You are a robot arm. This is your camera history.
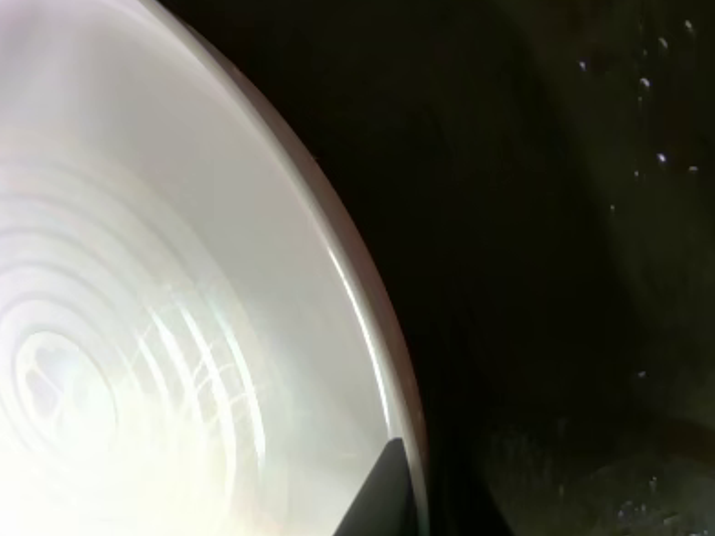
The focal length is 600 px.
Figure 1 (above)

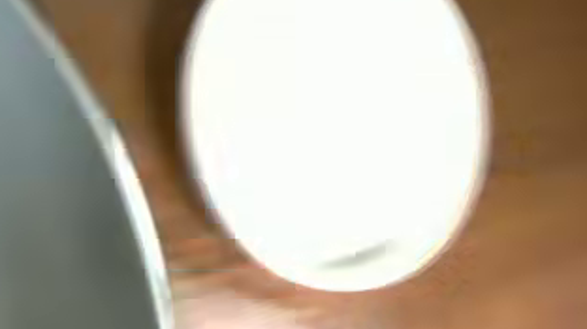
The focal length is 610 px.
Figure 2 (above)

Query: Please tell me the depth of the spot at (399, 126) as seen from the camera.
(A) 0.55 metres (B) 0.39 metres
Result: B
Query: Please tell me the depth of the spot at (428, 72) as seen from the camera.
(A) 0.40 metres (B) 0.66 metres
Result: A
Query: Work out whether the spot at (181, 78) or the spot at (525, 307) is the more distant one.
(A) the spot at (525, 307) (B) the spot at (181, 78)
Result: A
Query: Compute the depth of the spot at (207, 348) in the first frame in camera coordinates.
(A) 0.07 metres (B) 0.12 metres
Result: B
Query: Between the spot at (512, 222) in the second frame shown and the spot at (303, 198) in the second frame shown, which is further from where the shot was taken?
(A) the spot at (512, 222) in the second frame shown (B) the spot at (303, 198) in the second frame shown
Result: A
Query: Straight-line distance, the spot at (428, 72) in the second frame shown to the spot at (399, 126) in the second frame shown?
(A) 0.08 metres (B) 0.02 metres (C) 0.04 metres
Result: C
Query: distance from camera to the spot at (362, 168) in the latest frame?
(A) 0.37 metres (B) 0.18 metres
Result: A
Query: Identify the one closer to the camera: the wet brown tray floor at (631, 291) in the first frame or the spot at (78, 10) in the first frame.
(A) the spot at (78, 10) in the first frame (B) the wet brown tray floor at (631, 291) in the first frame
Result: B
